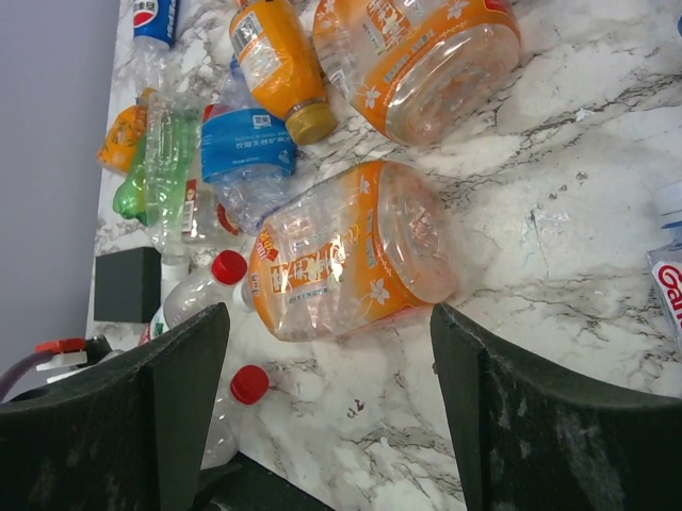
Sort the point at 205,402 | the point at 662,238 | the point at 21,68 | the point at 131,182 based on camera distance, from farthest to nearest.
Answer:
the point at 21,68, the point at 131,182, the point at 662,238, the point at 205,402

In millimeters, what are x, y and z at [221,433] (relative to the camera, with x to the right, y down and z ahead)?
(-125, 177, 419)

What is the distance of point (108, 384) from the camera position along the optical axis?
0.261 feet

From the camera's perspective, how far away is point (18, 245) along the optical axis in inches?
26.01

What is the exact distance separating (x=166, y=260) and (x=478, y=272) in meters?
0.363

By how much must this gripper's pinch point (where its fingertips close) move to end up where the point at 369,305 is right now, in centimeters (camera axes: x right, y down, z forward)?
(2.1, 0.8, 10.3)

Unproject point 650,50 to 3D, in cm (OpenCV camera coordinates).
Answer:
(16.9, -11.5, 22.8)

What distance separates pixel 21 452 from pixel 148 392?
0.112 feet

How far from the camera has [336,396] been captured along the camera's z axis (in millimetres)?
353

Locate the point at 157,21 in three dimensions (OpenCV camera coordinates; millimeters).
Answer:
(-245, -310, 539)

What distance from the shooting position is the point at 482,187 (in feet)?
0.931

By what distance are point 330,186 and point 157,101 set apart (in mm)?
274

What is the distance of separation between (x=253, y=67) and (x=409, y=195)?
7.48 inches

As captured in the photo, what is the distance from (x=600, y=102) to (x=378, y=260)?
0.159 m

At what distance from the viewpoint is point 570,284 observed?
24.5 cm

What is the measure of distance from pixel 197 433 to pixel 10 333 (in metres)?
0.740

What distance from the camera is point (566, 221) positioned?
24.9 centimetres

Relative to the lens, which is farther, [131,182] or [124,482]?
[131,182]

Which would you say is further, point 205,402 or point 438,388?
point 438,388

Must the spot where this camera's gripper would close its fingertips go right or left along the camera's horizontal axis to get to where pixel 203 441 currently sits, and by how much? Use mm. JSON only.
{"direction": "left", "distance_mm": 36}

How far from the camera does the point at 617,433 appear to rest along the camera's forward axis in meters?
0.048

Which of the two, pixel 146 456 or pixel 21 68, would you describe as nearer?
pixel 146 456

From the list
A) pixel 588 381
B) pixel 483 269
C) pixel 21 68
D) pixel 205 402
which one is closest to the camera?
pixel 588 381

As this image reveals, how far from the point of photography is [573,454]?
0.188 ft

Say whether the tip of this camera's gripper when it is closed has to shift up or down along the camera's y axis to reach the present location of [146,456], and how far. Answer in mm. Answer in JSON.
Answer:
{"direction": "down", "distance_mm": 23}

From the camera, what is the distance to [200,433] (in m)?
0.120

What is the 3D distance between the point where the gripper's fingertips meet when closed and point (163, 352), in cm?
6.3
